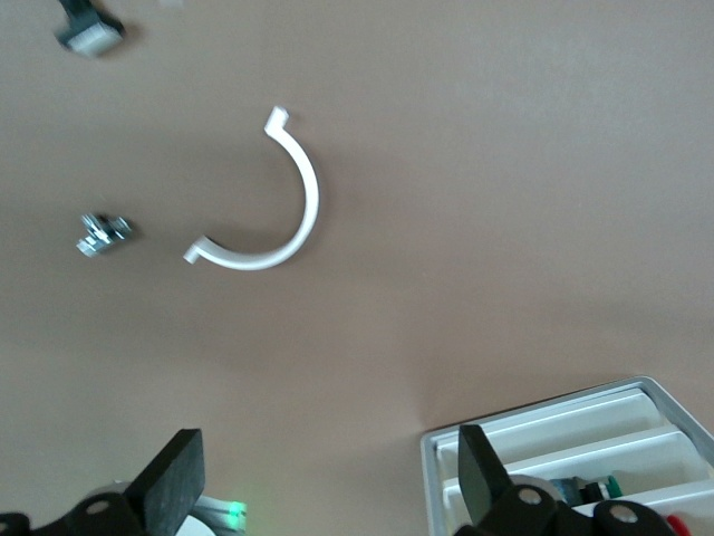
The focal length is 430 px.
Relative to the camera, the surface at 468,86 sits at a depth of 41 cm.
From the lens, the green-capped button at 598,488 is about 45 cm away.
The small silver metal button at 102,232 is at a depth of 47 cm.
